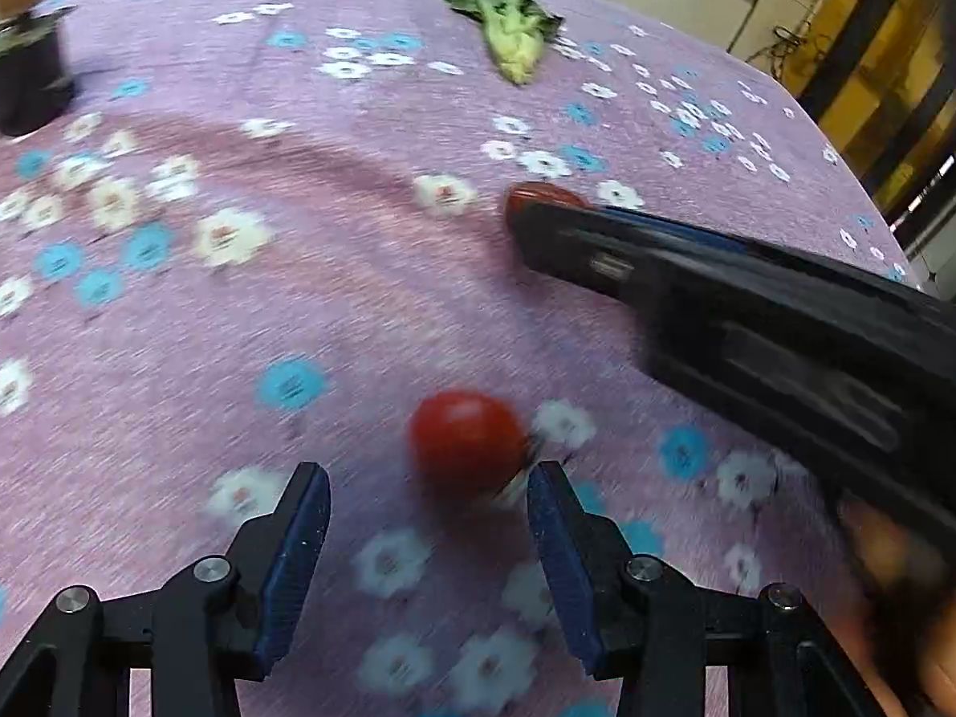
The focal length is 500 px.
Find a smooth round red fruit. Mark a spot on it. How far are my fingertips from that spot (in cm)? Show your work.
Where the fingertips would meet: pixel (426, 475), depth ≈ 13.1 cm
Smooth round red fruit: pixel (465, 438), depth ≈ 12.8 cm
Forward = object depth − fingertip depth = 12.8 − 13.1 = -0.3 cm
Right of the fingertips ≈ 1.0 cm
Down from the fingertips ≈ -1.1 cm
Distance = √(forward² + right² + down²) = √((-0.3)² + 1.0² + (-1.1)²) = 1.5 cm
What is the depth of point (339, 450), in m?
0.142
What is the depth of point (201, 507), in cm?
12.5
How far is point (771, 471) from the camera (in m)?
0.164
